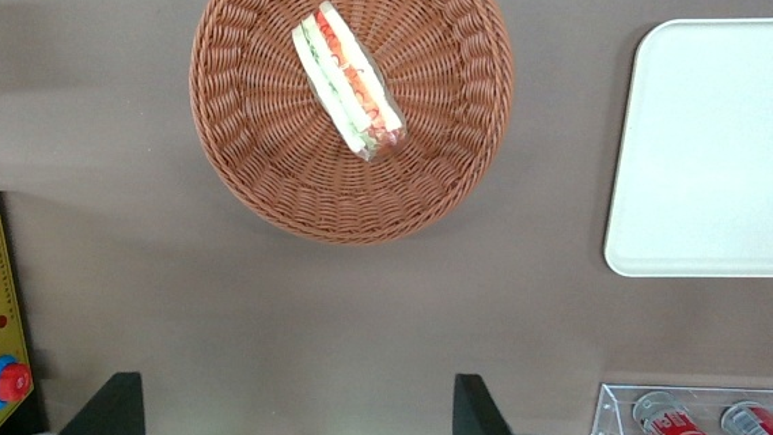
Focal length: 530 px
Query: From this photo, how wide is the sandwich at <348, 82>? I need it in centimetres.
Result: 5.3
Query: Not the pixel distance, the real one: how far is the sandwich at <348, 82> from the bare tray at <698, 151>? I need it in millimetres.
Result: 378
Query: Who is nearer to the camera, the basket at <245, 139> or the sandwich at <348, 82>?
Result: sandwich
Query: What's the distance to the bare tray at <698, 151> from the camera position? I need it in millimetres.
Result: 537
